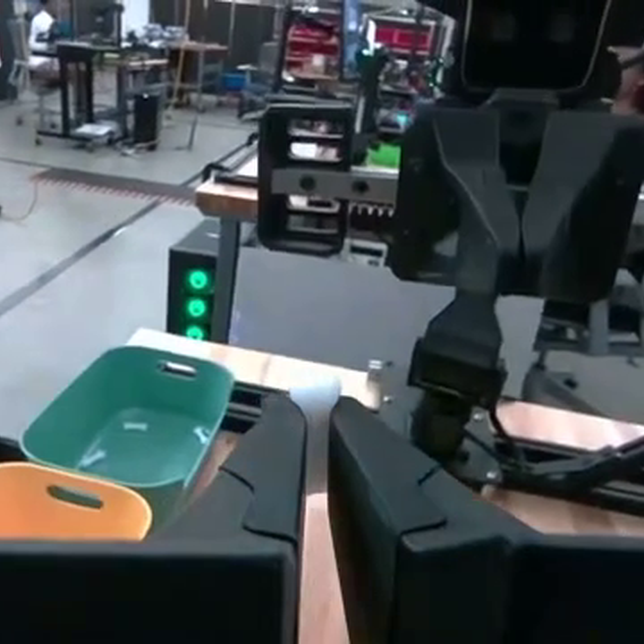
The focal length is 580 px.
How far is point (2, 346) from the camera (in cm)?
235.0
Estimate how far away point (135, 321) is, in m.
2.660
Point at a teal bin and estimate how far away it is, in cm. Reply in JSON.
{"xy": [124, 430], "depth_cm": 61.4}
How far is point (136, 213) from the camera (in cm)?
407.1
